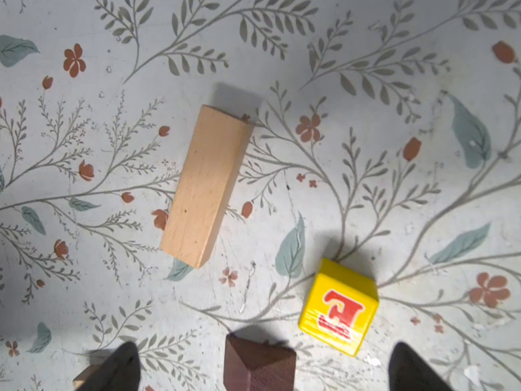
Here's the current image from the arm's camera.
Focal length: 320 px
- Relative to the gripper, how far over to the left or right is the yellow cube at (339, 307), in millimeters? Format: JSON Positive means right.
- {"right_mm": 35}
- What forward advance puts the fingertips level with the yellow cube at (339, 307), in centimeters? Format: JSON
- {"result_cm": 4.2}
